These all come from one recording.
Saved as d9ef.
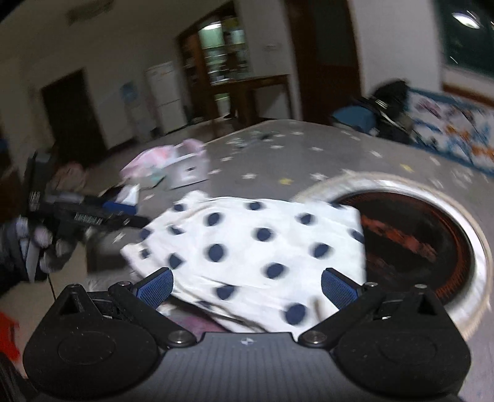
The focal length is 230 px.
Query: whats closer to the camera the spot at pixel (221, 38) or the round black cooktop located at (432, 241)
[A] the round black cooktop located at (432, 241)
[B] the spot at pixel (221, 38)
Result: A
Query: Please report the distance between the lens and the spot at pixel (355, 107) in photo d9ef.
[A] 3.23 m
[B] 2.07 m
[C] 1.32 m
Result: C
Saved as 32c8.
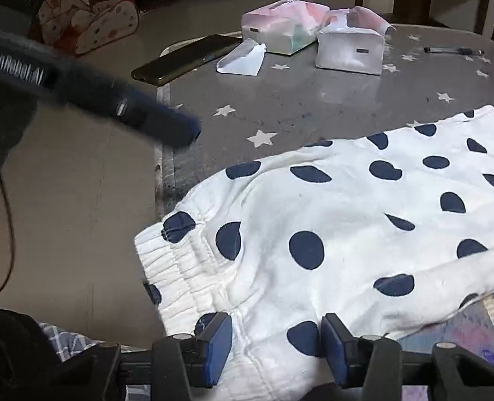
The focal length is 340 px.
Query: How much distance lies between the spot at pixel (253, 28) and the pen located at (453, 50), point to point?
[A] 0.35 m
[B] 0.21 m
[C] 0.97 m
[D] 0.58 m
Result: A
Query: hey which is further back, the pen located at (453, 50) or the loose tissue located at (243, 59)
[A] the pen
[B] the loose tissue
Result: A
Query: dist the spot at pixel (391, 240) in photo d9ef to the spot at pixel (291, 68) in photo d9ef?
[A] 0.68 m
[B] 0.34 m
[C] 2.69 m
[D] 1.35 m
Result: C
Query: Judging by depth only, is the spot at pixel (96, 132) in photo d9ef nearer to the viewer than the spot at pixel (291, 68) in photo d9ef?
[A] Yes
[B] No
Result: B
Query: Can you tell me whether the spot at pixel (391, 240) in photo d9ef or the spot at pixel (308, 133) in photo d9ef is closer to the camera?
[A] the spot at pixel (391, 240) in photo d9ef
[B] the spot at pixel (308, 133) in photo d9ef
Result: A
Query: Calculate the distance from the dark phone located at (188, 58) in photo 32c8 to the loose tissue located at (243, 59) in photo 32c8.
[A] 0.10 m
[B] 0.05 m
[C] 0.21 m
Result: A
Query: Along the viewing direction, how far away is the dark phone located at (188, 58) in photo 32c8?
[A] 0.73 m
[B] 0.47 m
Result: B
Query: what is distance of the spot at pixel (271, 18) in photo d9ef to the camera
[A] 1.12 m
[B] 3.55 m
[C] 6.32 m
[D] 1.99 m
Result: D
